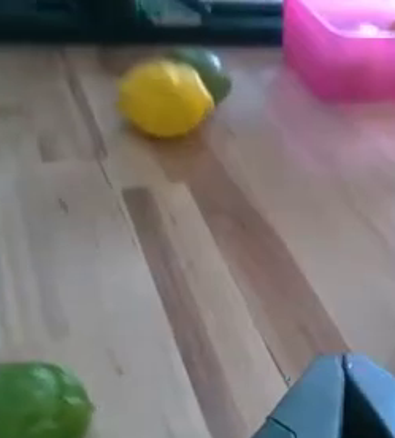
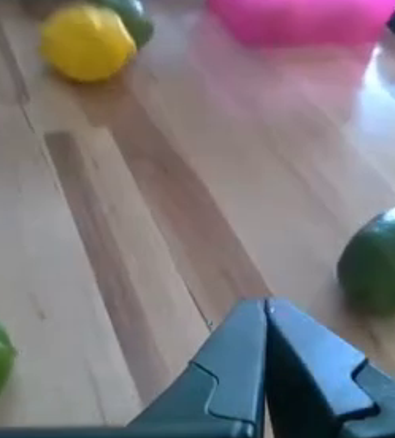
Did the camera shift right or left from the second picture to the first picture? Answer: left
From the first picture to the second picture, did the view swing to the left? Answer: no
